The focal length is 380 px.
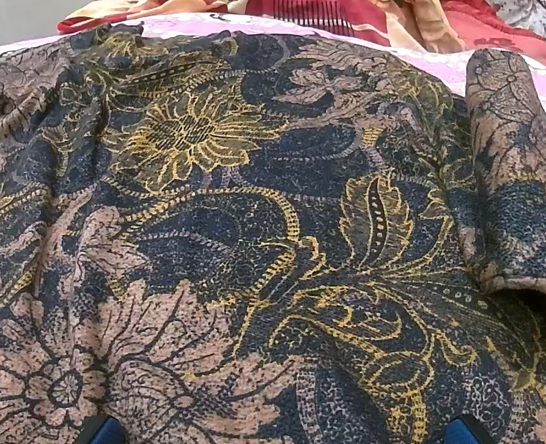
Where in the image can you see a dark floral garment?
(215, 221)

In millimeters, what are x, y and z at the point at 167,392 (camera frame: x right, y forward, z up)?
(-33, 103, -51)

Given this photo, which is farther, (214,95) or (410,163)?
(214,95)

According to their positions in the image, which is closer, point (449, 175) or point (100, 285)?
point (100, 285)

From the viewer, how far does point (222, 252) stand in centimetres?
14.4

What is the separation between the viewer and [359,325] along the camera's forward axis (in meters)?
0.123

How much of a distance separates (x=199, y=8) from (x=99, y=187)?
0.366m

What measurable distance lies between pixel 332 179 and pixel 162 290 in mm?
90

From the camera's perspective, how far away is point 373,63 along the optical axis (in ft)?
0.788

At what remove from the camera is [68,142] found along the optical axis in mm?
200

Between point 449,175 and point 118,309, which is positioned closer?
point 118,309

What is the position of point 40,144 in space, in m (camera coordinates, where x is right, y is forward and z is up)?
(-0.143, 0.201, 0.056)

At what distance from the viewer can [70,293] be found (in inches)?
5.11

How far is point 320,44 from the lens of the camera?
10.09 inches

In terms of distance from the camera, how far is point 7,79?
0.800ft

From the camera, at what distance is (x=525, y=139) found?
0.443 feet

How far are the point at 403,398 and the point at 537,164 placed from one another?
10.9 centimetres

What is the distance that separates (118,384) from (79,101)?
19.8 centimetres
